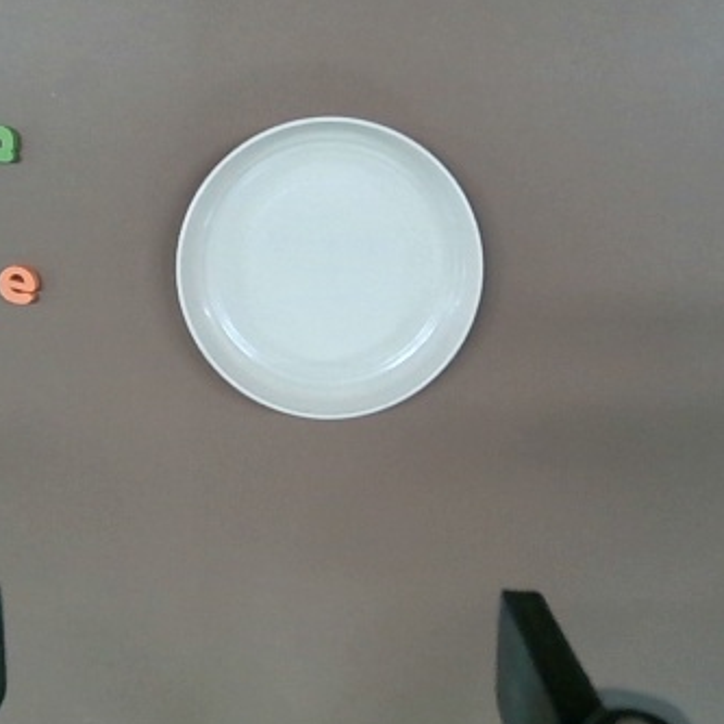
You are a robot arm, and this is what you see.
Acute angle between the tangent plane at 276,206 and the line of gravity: 86 deg
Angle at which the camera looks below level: 73 deg
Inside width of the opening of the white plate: 0.187 m
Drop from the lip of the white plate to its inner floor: 0.019 m
